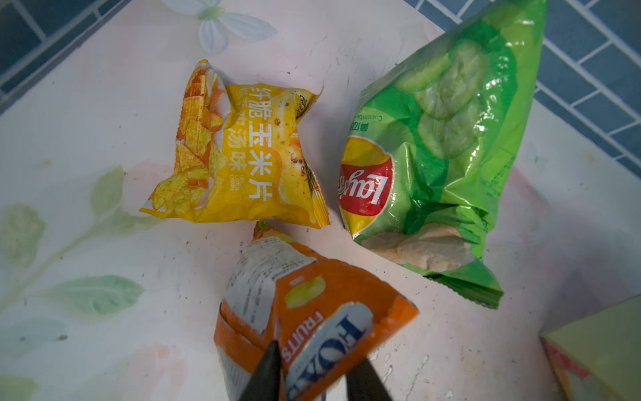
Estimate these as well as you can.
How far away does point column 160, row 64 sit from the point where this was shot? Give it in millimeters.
About 210mm
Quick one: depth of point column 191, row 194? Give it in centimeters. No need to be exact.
About 16cm
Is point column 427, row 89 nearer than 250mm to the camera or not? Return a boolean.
True
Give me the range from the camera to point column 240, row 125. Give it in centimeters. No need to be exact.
About 17cm
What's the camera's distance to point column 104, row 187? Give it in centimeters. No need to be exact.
About 17cm
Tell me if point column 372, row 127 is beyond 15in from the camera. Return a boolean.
False
